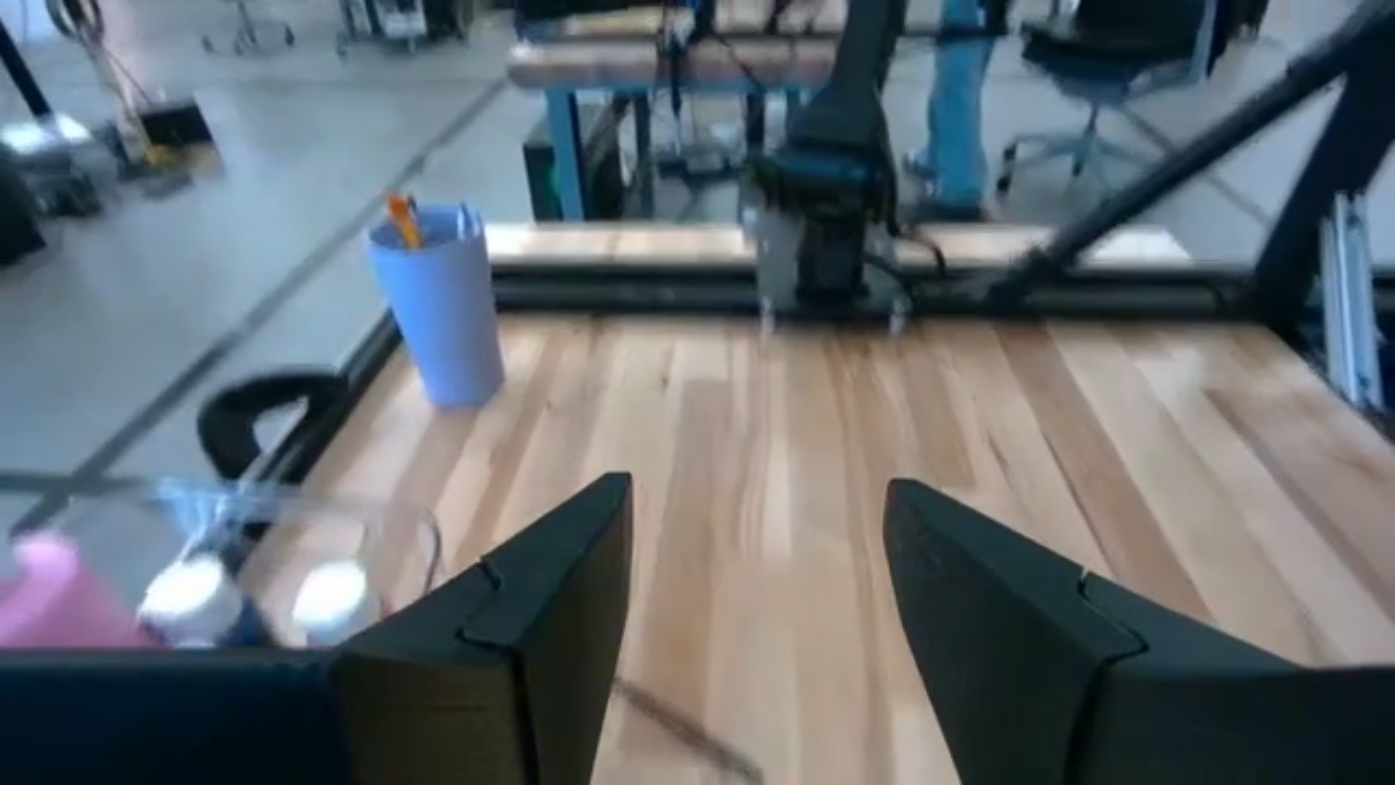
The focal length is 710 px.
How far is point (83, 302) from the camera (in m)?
2.46
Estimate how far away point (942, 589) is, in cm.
8.5
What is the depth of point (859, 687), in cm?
34.3
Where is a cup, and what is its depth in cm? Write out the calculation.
Pixel: (432, 275)
Endpoints: (420, 208), (456, 407)
Span in the image = √((456 - 420)² + (407 - 208)²) = 202 px
Real span ≈ 14.4 cm
Distance from the camera = focal length × real span / span in the image = 710 × 14.4 / 202 = 50.6 cm
